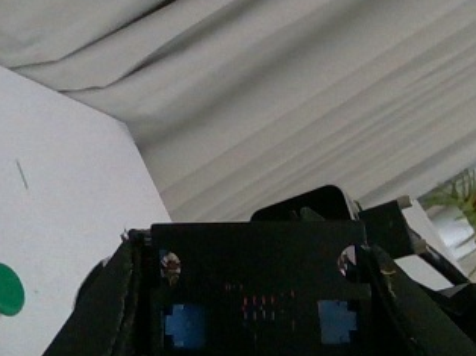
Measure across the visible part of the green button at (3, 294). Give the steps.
Real size ≈ 3.3 cm
Endpoints: (3, 264), (3, 312)
Size in pixels = 312 - 264 = 48 px
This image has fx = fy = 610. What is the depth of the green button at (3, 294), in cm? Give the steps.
Depth = focal length × real size / size in pixels = 610 × 3.3 / 48 = 41.9 cm
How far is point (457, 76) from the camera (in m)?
1.39
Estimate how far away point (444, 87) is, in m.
1.43
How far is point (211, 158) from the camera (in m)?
1.12
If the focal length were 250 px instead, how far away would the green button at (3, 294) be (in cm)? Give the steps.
Depth = focal length × real size / size in pixels = 250 × 3.3 / 48 = 17.2 cm
